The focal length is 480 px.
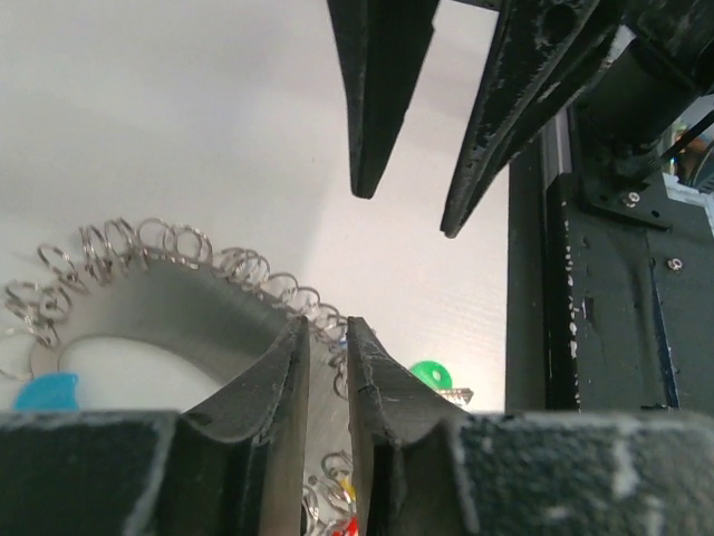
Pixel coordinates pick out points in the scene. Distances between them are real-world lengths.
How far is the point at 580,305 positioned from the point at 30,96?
1.223 feet

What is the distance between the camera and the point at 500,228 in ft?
1.075

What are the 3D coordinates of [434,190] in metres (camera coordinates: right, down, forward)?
(0.052, -0.053, 0.333)

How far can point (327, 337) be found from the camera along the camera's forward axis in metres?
0.255

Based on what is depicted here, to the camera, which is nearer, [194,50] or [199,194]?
[199,194]

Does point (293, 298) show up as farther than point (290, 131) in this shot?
No

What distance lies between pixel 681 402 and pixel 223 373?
255mm

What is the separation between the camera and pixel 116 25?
1.147 feet

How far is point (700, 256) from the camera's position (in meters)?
0.349

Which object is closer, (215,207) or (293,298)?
(293,298)

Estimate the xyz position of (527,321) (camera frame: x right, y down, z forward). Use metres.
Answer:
(0.107, 0.033, 0.308)

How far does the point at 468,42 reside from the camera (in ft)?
1.443

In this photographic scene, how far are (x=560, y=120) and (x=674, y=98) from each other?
0.079 meters

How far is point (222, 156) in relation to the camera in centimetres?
30.5

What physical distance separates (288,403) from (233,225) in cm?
21.1

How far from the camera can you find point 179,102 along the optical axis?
32.3cm

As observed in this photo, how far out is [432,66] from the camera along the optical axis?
0.409 metres

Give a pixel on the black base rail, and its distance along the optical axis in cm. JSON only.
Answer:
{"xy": [594, 324], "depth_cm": 29.9}
